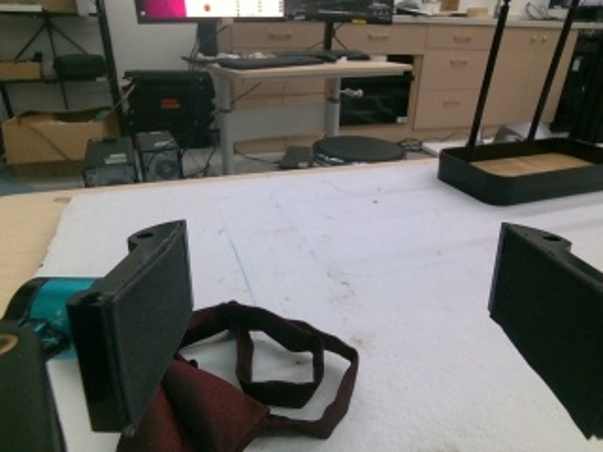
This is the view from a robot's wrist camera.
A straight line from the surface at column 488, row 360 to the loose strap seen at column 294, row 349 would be 0.10 m long.
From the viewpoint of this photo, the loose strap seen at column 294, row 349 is 0.20 m away.
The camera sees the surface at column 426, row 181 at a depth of 0.44 m.
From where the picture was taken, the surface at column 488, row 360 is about 0.21 m away.
